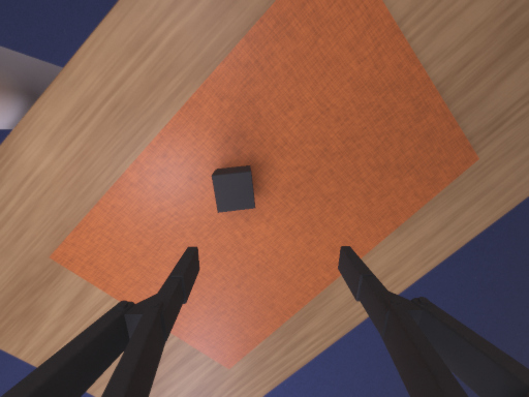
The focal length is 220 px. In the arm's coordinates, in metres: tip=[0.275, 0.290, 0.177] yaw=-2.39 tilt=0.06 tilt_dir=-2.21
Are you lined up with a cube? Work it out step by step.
Cube: pixel (234, 188)
Spot straight below the gripper: (258, 203)
Offset right in the picture ≈ -0.029 m
Offset up in the picture ≈ 0.032 m
Picture right, in the arm's axes = (cos(yaw), sin(yaw)) = (cos(-2.39), sin(-2.39)) = (-0.731, -0.683)
Picture up, in the arm's axes = (-sin(yaw), cos(yaw)) = (0.683, -0.731)
Move = offset right × picture right + offset up × picture up = -0.029 × (-0.731, -0.683) + 0.032 × (0.683, -0.731) = (0.043, -0.004) m
Target = tip + move = (0.275, 0.290) + (0.043, -0.004) = (0.318, 0.286) m
Distance to move = √(0.043² + (-0.004)²) = 0.043 m
Lined up (within 0.02 m)? 0.043 ≥ 0.02, so no
